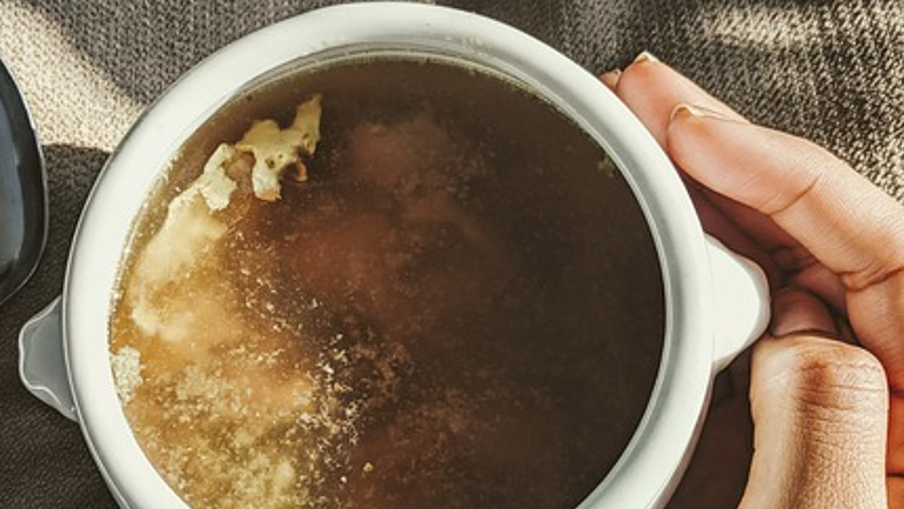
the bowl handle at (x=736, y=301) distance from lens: 0.36 m
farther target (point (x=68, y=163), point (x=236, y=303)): Point (x=68, y=163)
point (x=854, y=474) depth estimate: 0.37 m
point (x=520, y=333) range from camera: 0.35 m
